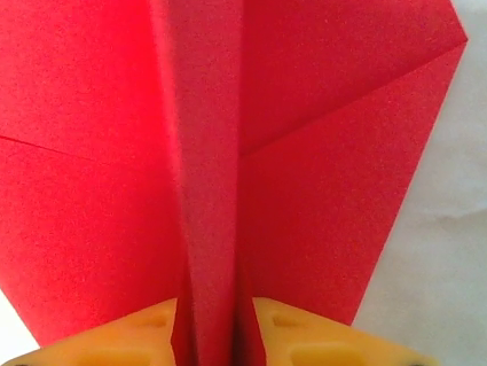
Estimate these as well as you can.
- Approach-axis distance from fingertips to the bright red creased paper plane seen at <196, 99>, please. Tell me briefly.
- 12 millimeters more.
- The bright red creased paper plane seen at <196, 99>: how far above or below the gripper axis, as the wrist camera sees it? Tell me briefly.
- Approximately 44 millimeters up.
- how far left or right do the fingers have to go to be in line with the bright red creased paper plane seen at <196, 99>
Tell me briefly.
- Close to 5 millimeters left.
